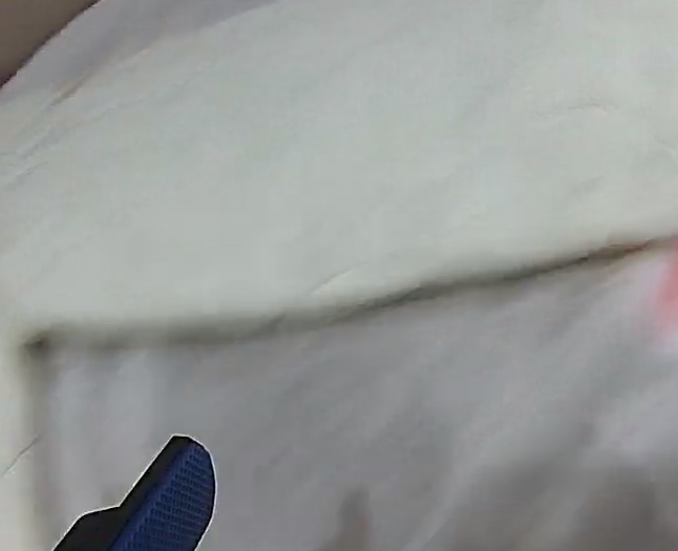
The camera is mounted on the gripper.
Along the camera's viewing axis, the point at (388,118) is 28 cm out.
The camera is separated from the point at (322,276) by 26 cm.
Seen from the camera, the point at (387,67) lies at a depth of 29 cm.
In the comparison between the point at (169,114) and the point at (198,401), the closer to the camera is the point at (198,401).
From the camera's viewpoint, the closer of the point at (48,29) and the point at (215,304) is the point at (215,304).
Between the point at (388,118) and the point at (48,29), the distance is 37 cm.
